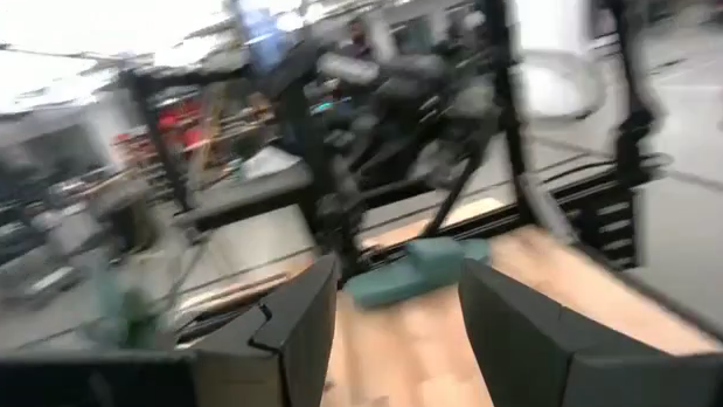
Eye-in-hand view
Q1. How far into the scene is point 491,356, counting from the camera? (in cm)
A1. 8.4

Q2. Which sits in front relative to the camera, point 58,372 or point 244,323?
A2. point 58,372

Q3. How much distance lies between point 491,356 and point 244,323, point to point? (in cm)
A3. 5.5

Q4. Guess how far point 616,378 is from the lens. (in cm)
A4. 4.8

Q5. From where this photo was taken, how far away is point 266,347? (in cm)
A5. 5.8

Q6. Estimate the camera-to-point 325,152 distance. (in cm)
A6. 53.5

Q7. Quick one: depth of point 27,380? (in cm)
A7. 3.5

